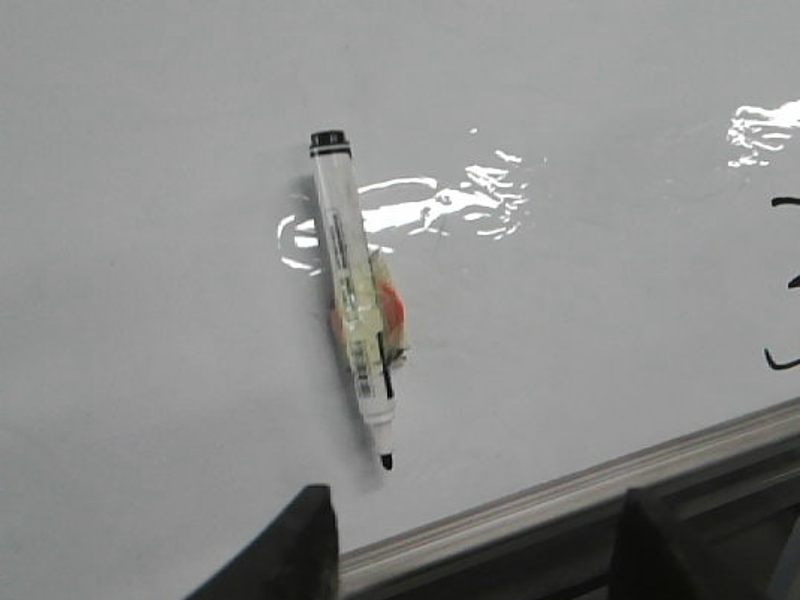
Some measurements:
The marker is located 17.7cm from the end effector's fingertips.
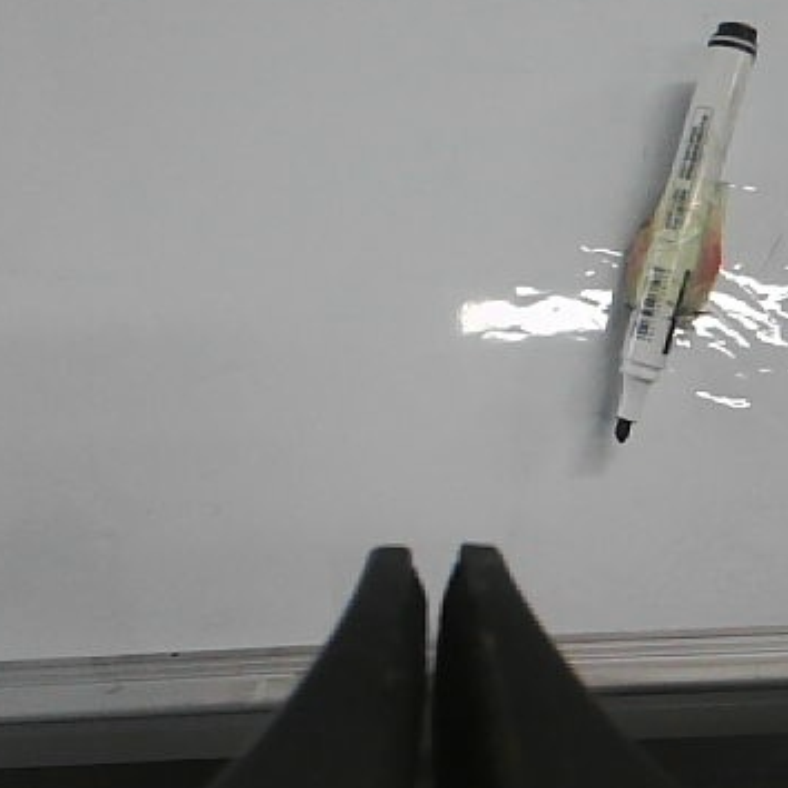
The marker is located 24.5cm from the end effector's fingertips.
